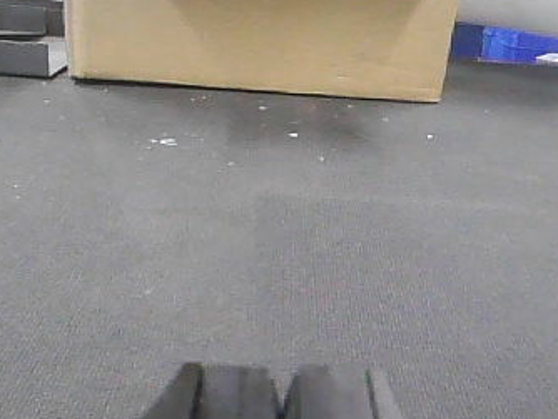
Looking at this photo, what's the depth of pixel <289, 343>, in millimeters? 425 mm.
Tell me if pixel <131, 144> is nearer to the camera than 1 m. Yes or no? Yes.
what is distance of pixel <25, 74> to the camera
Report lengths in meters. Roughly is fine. 0.95 m.
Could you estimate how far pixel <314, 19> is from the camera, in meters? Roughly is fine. 0.95 m.
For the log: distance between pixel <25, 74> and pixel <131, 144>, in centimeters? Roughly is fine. 28 cm.
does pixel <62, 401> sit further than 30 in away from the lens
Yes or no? No.
